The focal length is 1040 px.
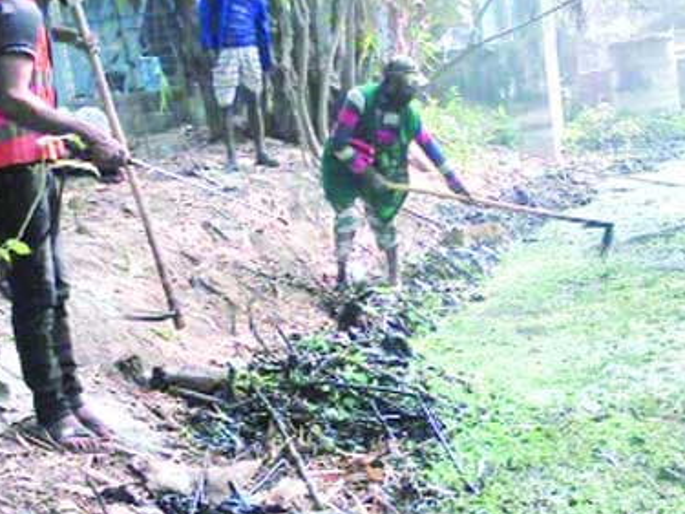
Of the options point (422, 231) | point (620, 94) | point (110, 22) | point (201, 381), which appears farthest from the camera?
point (620, 94)

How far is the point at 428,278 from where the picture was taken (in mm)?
6167

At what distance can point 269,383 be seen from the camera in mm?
3891

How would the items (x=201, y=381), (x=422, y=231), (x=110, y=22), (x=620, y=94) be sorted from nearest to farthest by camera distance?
(x=201, y=381) → (x=422, y=231) → (x=110, y=22) → (x=620, y=94)

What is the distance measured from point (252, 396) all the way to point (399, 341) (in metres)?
0.97

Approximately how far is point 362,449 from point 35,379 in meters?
1.08

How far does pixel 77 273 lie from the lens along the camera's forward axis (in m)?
4.58

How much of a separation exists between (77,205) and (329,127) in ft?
9.86

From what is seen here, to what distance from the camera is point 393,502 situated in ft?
10.4

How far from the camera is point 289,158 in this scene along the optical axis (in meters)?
7.52

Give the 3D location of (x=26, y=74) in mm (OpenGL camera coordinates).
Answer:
(-817, 475, -2767)

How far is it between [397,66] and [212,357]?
1.90 meters

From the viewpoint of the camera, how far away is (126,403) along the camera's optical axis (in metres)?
3.63

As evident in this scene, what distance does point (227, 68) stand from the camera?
6.88 meters

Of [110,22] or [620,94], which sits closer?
[110,22]

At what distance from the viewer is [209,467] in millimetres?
3236

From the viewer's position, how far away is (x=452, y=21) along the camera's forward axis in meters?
7.14

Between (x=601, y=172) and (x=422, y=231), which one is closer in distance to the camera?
(x=422, y=231)

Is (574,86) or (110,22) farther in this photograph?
(574,86)

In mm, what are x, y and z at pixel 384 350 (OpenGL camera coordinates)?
(182, -399, -4486)

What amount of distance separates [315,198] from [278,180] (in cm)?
27

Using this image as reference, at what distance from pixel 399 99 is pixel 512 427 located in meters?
2.33

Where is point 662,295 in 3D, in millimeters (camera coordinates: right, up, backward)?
(1638, -198, -5252)
